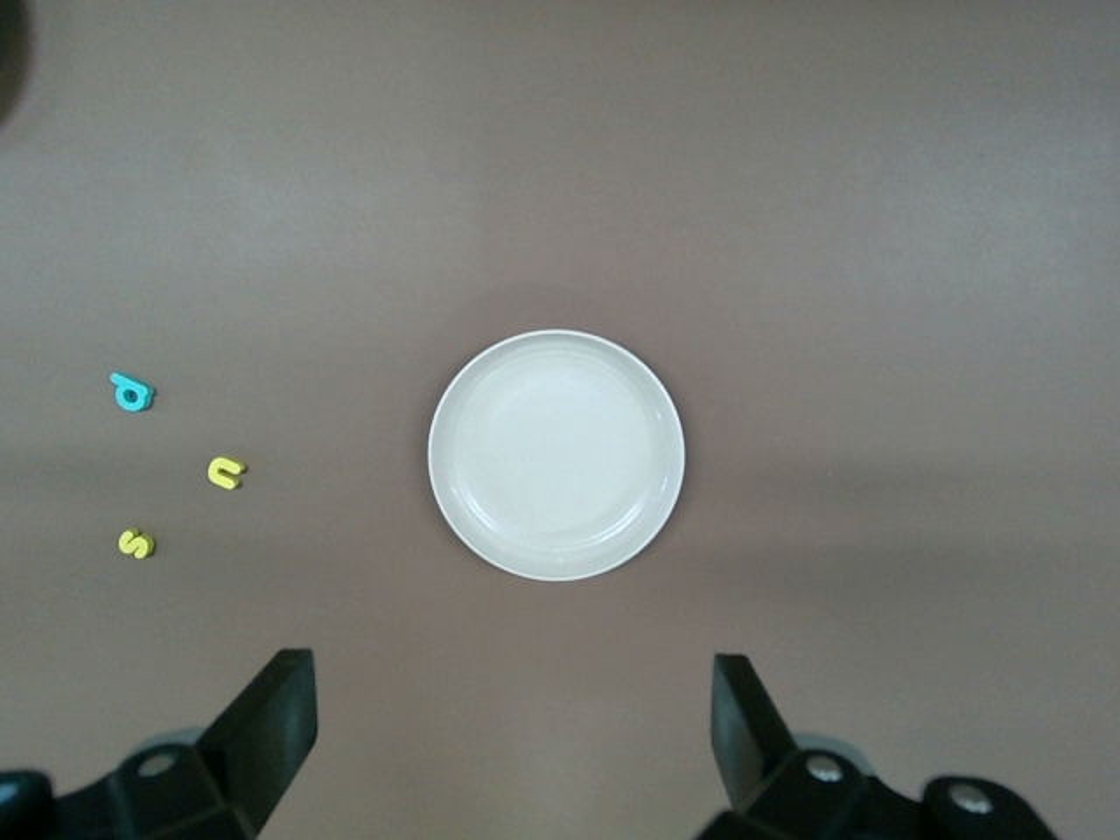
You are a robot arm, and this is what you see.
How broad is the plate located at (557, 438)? Somewhere near 19.8 centimetres.
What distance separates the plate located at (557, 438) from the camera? The camera is 54.0 centimetres from the plate located at (557, 438).
